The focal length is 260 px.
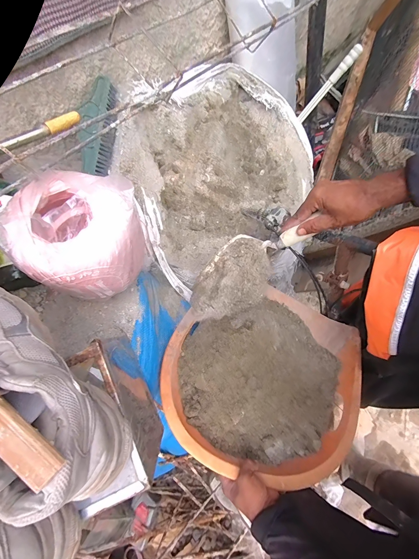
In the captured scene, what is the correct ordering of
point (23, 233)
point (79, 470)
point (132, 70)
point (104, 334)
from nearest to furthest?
point (79, 470) < point (23, 233) < point (104, 334) < point (132, 70)

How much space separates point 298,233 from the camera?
43.6 cm

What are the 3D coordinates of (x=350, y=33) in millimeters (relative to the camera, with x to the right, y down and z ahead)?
(842, -1472, 1550)

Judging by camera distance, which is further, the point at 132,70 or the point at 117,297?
the point at 132,70

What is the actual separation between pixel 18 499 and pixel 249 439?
0.47 meters

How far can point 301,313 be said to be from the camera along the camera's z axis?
62.0 centimetres

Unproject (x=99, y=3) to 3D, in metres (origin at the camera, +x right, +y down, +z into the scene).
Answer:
(-0.200, -0.503, 0.472)

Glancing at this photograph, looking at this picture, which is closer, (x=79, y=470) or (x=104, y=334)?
(x=79, y=470)

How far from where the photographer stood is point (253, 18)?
2.275 ft

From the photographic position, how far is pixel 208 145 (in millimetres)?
691

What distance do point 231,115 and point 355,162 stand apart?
68.7 cm

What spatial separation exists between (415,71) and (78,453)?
1.98 metres

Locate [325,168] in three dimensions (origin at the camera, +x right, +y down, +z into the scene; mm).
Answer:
(543, -516, 1212)

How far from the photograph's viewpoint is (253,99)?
78.2cm

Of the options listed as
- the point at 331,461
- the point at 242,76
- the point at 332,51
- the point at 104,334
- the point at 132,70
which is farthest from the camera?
the point at 332,51

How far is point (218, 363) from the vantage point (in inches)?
21.54

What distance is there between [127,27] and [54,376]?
727 millimetres

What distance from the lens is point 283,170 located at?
2.605 ft

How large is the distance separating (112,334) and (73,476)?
0.28 meters

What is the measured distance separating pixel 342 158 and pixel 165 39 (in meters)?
0.88

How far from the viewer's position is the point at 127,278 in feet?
1.36

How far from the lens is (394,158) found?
1.07 meters

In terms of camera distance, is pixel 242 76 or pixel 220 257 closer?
pixel 220 257
